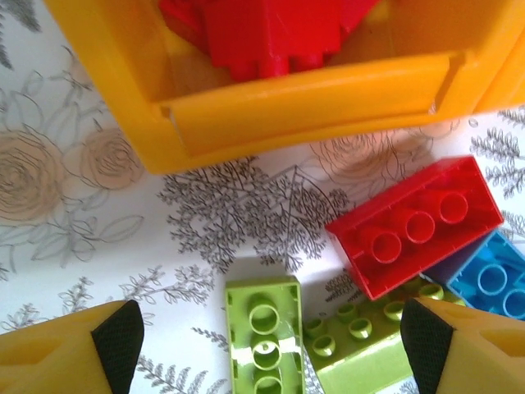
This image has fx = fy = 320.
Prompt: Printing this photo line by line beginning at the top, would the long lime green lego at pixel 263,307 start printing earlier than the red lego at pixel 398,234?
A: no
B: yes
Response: A

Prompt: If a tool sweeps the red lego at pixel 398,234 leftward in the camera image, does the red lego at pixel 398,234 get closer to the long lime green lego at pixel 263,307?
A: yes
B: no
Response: A

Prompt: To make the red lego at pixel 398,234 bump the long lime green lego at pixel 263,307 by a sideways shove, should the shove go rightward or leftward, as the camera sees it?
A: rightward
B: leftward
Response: B

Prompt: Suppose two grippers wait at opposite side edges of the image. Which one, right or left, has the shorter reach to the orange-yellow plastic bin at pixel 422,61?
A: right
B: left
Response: A

